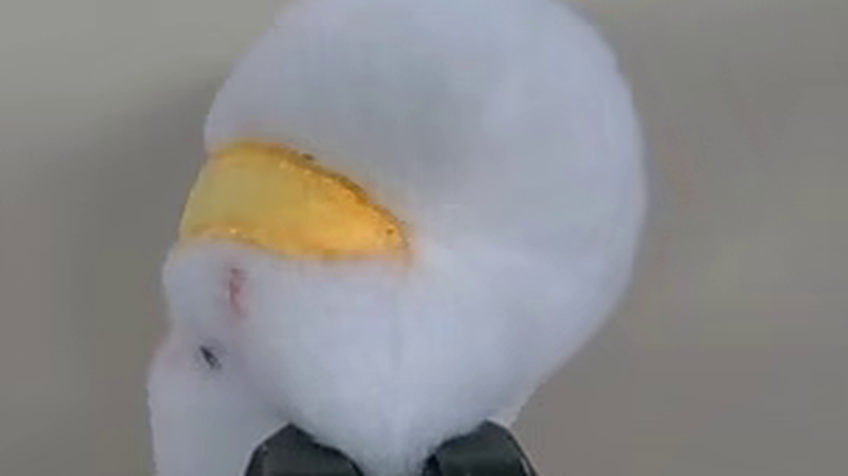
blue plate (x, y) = Can't see any blue plate
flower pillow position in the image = Flower pillow not visible
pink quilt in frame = NO
